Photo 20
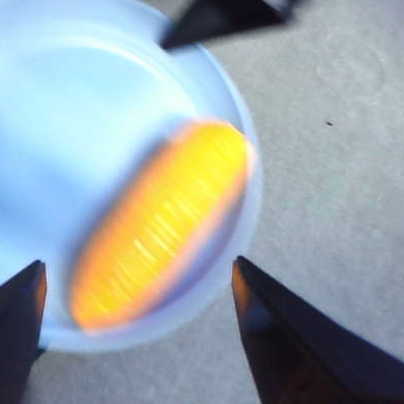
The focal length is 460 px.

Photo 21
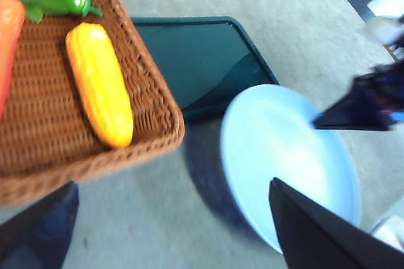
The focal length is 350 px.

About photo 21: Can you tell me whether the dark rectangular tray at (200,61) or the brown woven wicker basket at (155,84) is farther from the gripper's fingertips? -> The dark rectangular tray.
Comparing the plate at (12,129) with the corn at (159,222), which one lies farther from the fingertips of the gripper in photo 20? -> The plate.
